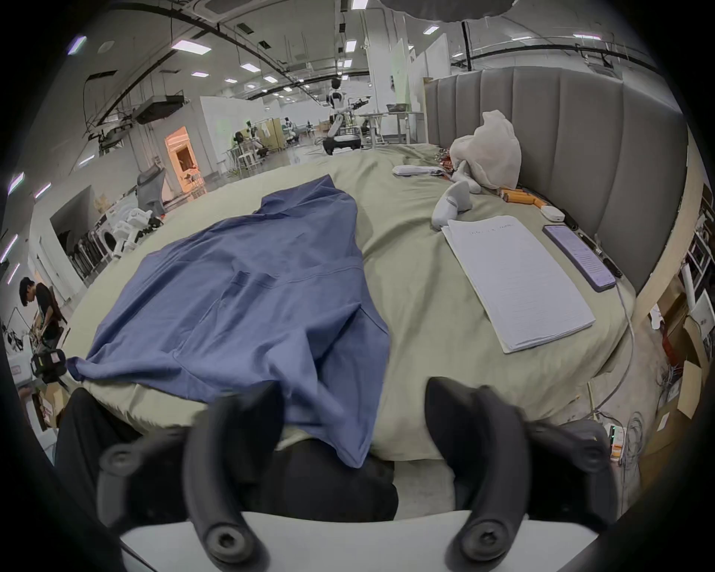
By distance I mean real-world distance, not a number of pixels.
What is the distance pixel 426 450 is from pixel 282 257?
0.294 meters

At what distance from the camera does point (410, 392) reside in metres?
0.149

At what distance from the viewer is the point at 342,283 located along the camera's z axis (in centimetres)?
22.1

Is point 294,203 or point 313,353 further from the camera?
point 294,203

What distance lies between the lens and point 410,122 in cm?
322.1

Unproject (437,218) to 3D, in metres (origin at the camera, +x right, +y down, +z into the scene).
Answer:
(0.124, -0.107, 0.309)

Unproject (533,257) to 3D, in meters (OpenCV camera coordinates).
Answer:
(0.237, -0.040, 0.221)

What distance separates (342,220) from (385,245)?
3.21 inches

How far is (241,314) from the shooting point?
0.214 m

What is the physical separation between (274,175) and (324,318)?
85.9cm

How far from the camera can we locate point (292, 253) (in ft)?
0.986

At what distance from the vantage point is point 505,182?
0.374 metres

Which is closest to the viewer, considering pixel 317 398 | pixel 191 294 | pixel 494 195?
pixel 317 398

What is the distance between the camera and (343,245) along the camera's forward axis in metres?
0.271

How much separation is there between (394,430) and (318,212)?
363mm

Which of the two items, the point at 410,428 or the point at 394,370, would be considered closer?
the point at 410,428

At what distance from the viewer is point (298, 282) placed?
0.778 feet

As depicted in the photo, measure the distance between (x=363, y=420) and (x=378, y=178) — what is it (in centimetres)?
54.5

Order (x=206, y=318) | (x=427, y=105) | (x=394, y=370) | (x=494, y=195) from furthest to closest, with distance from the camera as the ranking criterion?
(x=427, y=105)
(x=494, y=195)
(x=206, y=318)
(x=394, y=370)

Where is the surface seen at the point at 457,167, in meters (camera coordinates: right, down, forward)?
(0.257, -0.306, 0.453)

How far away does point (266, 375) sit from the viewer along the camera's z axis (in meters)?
0.148

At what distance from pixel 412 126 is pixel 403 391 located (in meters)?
4.621
